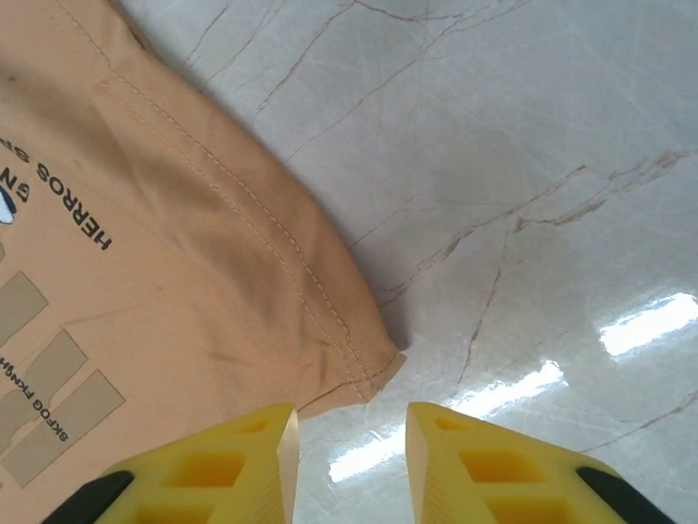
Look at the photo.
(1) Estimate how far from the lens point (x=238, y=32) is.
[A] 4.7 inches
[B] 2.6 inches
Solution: [A]
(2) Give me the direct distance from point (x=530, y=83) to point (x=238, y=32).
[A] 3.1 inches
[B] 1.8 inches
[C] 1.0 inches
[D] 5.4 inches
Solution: [A]
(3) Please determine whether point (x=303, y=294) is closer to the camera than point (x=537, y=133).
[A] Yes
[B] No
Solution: [B]
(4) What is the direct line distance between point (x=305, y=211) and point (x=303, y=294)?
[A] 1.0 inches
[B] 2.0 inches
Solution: [A]
